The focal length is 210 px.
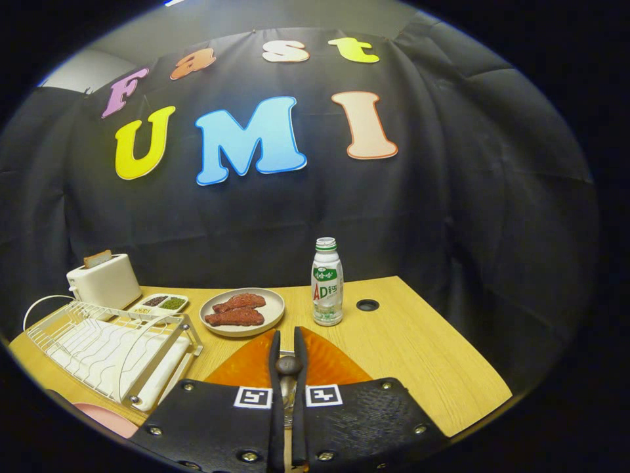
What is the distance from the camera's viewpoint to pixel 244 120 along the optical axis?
0.55 metres

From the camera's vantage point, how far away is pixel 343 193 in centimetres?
60.4

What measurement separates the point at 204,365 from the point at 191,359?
31 mm

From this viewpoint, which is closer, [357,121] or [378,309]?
[378,309]

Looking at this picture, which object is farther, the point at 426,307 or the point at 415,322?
the point at 426,307

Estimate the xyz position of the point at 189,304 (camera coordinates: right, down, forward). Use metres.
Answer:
(-0.343, 0.216, 0.496)

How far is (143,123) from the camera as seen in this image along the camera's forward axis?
0.50 meters

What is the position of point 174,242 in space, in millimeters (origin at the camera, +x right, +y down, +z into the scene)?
(-447, 17, 586)

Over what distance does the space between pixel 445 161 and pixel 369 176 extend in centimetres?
30.3

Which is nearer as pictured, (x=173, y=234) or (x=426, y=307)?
(x=426, y=307)

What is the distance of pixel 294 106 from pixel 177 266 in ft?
2.31

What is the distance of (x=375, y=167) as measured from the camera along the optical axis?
1.963 feet

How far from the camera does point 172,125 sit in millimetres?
526

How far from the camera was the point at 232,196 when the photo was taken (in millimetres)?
584

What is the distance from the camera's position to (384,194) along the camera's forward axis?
2.011 feet

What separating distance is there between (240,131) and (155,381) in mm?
730

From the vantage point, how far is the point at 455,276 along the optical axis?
2.064ft

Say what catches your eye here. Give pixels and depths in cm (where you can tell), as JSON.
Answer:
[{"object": "desk", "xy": [421, 355], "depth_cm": 27.2}, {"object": "dish rack", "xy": [106, 345]}, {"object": "spoon", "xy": [289, 365]}]
